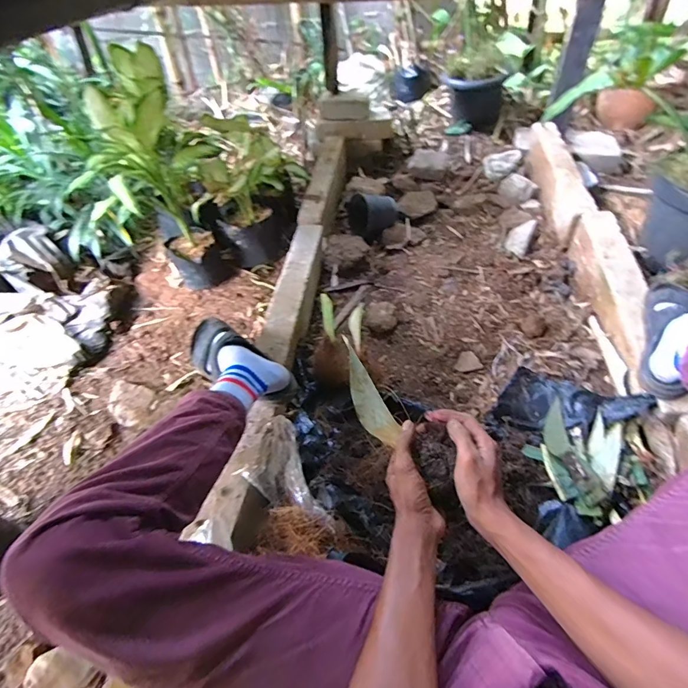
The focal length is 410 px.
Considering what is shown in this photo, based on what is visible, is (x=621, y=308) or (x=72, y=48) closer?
(x=621, y=308)

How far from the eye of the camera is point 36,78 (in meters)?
1.481

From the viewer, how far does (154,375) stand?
1.135 meters

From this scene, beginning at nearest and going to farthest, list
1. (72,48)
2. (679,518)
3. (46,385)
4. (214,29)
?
(679,518)
(46,385)
(72,48)
(214,29)

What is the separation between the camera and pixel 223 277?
142.9 centimetres

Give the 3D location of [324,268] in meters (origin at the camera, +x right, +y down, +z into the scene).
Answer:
(-0.062, -0.243, 1.341)

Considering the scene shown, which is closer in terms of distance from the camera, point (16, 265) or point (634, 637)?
point (634, 637)

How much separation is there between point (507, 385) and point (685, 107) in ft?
6.797

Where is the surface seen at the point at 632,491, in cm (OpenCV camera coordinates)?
(51.5, 26.2, 73.9)

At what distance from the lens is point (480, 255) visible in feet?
4.433

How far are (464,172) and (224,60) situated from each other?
1580mm

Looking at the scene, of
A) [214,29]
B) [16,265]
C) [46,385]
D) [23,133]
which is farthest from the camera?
[214,29]

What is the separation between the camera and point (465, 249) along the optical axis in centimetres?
138.0

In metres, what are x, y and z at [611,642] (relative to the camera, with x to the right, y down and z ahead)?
(0.222, 0.248, 0.345)

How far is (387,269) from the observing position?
4.313ft

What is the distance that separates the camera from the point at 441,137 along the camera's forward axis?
1.998m

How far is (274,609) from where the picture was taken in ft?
1.327

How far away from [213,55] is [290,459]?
2.470 m

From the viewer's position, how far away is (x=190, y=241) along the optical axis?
1.302 meters

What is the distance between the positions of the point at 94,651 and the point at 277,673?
0.160 metres

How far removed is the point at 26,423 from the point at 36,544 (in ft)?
2.600

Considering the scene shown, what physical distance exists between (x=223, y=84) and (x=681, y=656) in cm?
284.1

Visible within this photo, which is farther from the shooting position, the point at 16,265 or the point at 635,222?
the point at 635,222
